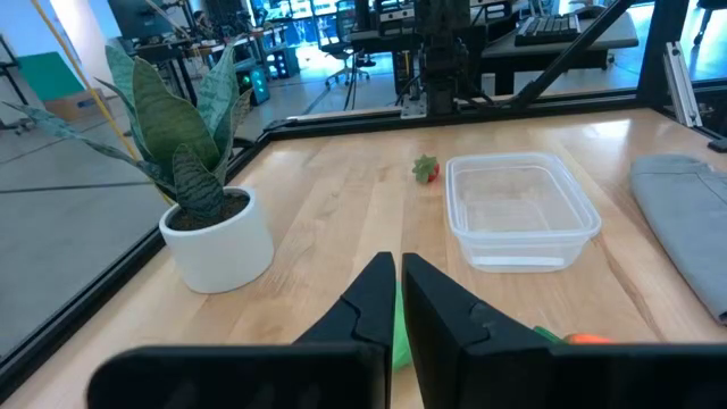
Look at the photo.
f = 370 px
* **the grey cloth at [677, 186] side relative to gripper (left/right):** Right.
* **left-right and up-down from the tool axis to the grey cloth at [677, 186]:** Right: 0.323 metres, then down: 0.056 metres.
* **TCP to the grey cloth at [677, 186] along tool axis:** 0.279 metres.
